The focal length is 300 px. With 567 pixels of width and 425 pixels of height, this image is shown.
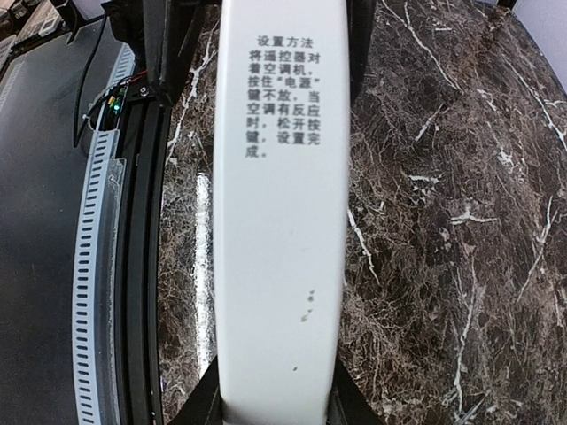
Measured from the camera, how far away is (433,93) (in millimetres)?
370

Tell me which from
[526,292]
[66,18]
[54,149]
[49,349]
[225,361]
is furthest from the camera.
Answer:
[66,18]

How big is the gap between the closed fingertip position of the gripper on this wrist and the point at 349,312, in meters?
0.221

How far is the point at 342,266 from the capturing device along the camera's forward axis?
0.210ft

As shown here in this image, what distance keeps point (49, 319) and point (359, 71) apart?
0.441 meters

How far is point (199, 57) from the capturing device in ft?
1.385

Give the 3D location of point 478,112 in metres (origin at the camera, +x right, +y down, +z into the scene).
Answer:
(0.295, -0.146, 0.356)

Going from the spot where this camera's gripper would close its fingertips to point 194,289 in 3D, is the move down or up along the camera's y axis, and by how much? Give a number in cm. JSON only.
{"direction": "down", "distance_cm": 3.1}

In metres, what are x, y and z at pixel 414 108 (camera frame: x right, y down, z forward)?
(0.187, -0.141, 0.364)

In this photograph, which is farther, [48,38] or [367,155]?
[48,38]

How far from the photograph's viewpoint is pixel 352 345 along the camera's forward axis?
28.4 centimetres

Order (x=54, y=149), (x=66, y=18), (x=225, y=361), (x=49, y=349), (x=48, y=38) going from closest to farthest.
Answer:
(x=225, y=361), (x=49, y=349), (x=54, y=149), (x=66, y=18), (x=48, y=38)

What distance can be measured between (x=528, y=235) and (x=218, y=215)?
0.414 meters

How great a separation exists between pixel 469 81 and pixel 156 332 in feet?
1.816

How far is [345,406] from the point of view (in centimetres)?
6.4

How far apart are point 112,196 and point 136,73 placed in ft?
0.672

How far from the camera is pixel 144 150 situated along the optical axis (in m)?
0.375

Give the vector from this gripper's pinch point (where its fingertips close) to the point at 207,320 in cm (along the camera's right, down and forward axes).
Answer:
(-7.2, 6.1, 21.0)

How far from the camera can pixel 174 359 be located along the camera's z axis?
0.292 m

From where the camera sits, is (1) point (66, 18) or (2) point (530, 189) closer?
(2) point (530, 189)

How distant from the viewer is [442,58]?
0.391 meters

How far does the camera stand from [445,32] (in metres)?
0.411

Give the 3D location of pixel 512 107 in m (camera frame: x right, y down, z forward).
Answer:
(0.372, -0.166, 0.355)

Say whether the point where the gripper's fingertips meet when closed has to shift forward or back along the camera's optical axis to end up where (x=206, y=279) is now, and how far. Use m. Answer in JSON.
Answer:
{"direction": "forward", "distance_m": 0.224}

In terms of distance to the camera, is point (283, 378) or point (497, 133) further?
point (497, 133)

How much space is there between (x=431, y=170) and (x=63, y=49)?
0.740 metres

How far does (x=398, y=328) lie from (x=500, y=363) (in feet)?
0.481
